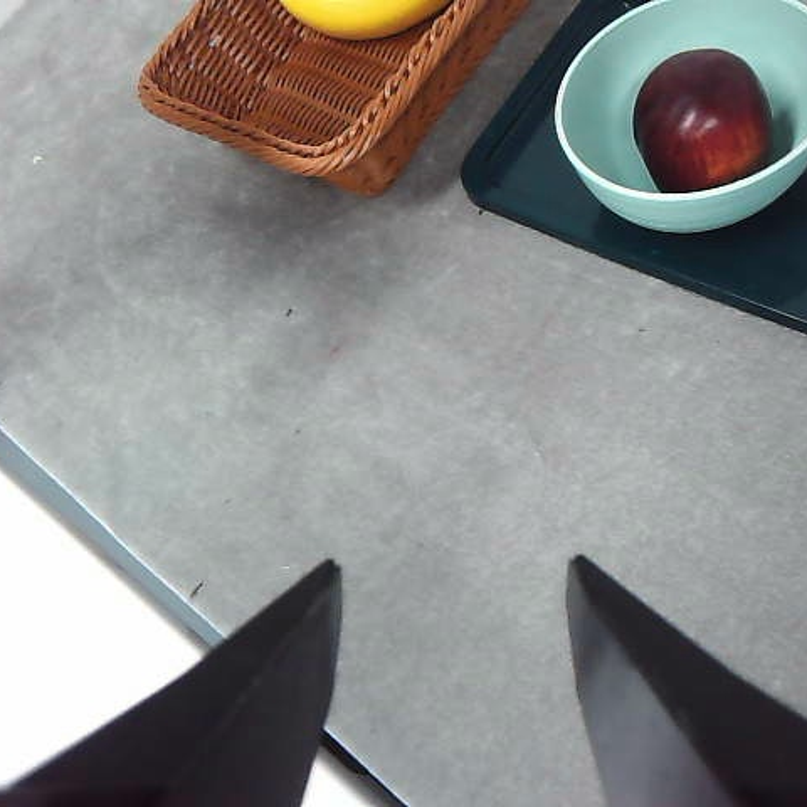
[INFO] up/down move to align with the teal bowl seen at (x=791, y=46) (tool frame): up 9.7 cm
[INFO] up/down move to align with the basket seen at (x=338, y=110) (tool frame): up 7.0 cm
[INFO] the basket seen at (x=338, y=110) left-right relation to gripper: left
[INFO] left or right from the fingertips to the teal bowl seen at (x=791, y=46): right
[INFO] gripper approach distance the teal bowl seen at (x=791, y=46): 26.4 cm
